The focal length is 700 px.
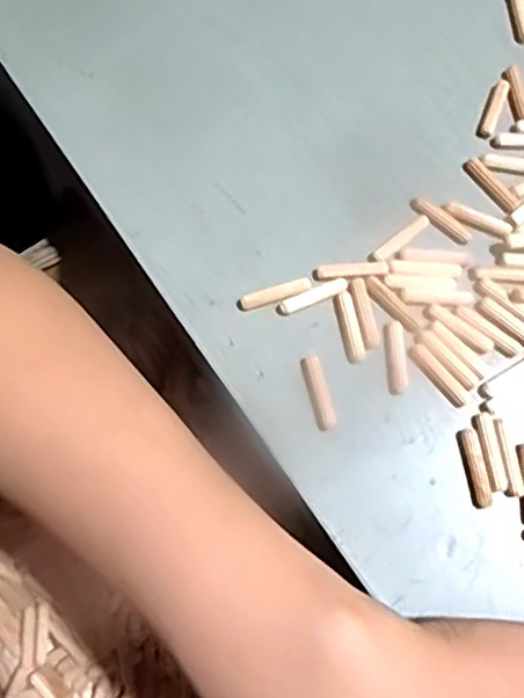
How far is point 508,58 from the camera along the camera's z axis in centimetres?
31.2

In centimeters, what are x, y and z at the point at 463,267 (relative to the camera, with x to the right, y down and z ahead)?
(8.4, -3.5, 28.6)

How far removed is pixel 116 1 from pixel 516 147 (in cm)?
19.8

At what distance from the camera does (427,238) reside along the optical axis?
0.947ft

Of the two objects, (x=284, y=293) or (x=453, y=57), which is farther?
(x=453, y=57)

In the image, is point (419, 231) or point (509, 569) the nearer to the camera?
point (509, 569)

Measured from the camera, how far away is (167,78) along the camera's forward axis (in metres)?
0.316

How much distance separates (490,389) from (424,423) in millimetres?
29

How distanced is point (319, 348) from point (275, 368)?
0.064ft

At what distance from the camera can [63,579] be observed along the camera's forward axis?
385 millimetres

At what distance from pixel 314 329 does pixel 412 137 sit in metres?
0.101

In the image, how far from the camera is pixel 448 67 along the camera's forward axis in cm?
31.3

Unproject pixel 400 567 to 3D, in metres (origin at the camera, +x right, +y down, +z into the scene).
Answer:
(0.051, 0.079, 0.260)

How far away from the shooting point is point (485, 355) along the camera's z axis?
0.277 metres

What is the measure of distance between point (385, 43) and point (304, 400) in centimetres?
17.5

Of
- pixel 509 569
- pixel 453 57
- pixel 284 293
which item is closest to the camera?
pixel 509 569

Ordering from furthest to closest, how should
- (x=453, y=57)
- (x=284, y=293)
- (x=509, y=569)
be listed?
(x=453, y=57), (x=284, y=293), (x=509, y=569)

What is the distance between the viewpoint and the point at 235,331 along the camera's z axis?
28.5 cm

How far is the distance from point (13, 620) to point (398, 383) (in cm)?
25.2

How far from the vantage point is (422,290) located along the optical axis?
283mm

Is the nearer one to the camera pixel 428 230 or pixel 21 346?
pixel 21 346

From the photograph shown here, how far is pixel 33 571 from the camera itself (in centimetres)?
38.9

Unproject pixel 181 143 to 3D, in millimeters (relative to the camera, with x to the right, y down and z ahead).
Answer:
(-37, -94, 311)
